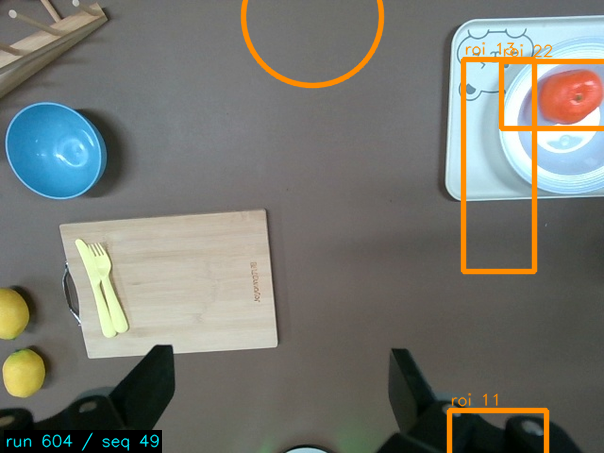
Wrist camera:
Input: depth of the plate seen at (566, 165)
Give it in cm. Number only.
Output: 57.9
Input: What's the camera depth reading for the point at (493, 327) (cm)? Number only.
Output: 63.8
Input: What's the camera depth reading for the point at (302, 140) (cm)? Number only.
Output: 56.9
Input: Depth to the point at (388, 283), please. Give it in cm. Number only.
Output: 62.0
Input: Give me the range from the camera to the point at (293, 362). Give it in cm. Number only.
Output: 64.8
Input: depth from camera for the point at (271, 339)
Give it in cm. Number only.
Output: 62.8
